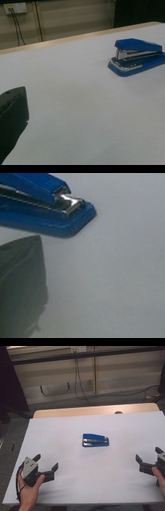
Q1. Say how far the stapler seen at (x=23, y=196) is from the point at (x=158, y=279). (in centimetres)
A1. around 15.6 cm

Q2. camera to the stapler seen at (x=23, y=196) longer than camera to the point at (x=158, y=279)? (Y/N)
A2. Y

Q3. What's the z-distance of the point at (x=130, y=182) from the camera? (in centimetres)
A3. around 34.2 cm

Q4. Taking depth into account, what's the distance between the point at (x=32, y=289) and the point at (x=24, y=321)? (in centimetres)
A4. around 0.8 cm

Q5. The point at (x=122, y=275) and the point at (x=130, y=323): distance? (in centimetres)
A5. around 4.3 cm

Q6. The point at (x=122, y=275): more than 10 cm from the lens or not? (Y/N)
A6. Y

Q7. How far from the camera would you say the point at (x=130, y=323) is? (in centimetres)
A7. around 18.9 cm

